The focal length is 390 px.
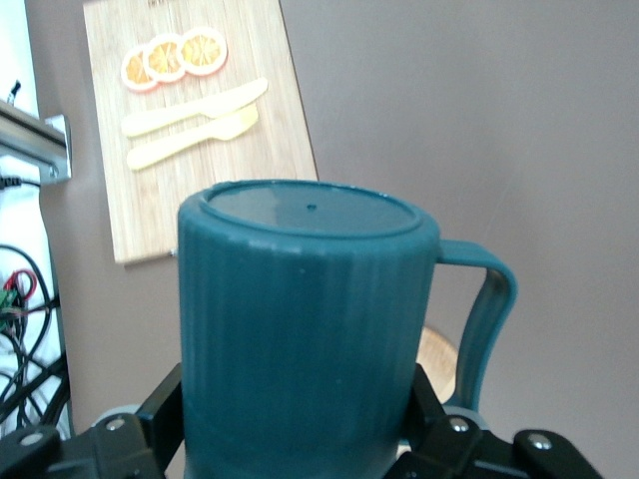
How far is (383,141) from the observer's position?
42.9 centimetres

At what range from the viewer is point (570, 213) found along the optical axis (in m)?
0.397

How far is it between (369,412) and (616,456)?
1.305 feet

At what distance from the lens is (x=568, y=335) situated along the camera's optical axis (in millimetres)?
383

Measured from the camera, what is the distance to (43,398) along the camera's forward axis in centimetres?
42.9

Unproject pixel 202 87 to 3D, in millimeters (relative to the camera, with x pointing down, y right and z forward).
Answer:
(-181, -139, 444)

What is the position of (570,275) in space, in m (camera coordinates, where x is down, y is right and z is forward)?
(0.033, 0.252, 0.390)

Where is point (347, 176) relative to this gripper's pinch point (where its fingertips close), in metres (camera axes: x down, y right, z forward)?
(-0.137, 0.038, 0.265)

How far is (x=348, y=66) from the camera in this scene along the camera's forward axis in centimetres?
44.5

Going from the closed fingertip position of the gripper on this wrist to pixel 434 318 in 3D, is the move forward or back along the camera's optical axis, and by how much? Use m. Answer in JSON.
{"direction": "forward", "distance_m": 0.237}

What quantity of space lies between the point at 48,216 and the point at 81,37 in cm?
22.9

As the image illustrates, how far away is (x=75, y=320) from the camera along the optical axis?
444mm

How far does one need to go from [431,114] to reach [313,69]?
147 mm

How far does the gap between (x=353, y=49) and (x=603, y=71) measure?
0.270 m

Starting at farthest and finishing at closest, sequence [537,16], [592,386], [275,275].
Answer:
[537,16] > [592,386] > [275,275]

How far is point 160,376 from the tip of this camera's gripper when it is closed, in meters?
0.322

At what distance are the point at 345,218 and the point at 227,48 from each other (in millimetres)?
422

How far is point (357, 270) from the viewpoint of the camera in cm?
9.3

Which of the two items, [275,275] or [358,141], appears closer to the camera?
[275,275]

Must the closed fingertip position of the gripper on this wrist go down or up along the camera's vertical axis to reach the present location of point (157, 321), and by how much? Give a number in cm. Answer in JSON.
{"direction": "down", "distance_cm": 2.5}

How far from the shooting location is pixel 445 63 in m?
0.432

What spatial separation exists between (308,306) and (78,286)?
45.4 cm

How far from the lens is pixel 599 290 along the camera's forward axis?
0.385 meters

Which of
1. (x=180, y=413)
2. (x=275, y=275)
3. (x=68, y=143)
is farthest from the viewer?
(x=68, y=143)

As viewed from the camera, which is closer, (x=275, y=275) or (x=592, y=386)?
(x=275, y=275)

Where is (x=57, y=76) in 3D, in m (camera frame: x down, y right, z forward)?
(-0.211, -0.333, 0.482)

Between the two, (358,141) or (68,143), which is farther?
(68,143)
